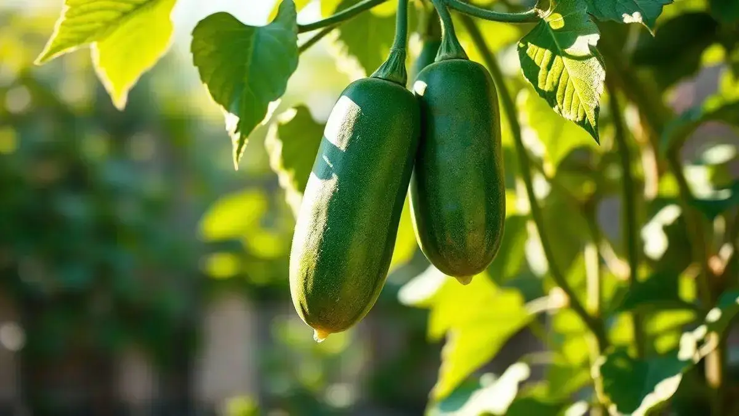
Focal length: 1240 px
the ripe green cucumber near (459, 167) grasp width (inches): 2.0
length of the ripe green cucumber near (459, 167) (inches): 5.1
